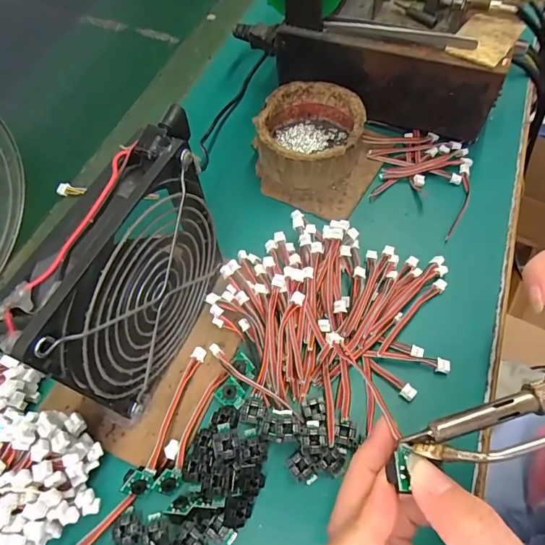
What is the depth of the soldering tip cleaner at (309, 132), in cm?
33.4
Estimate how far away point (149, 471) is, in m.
0.235
